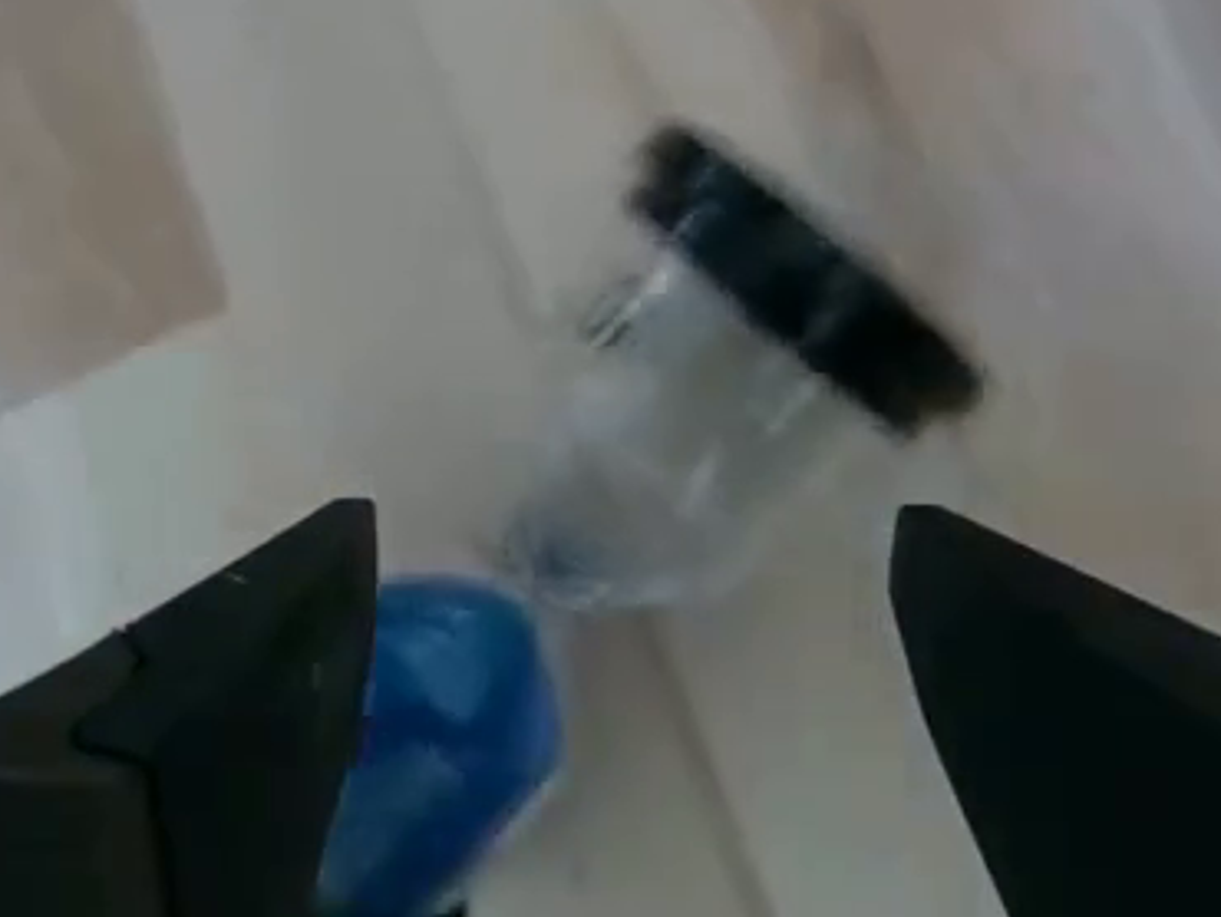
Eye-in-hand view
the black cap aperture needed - 0.011 m.
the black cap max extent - 0.041 m.
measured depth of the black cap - 0.099 m.
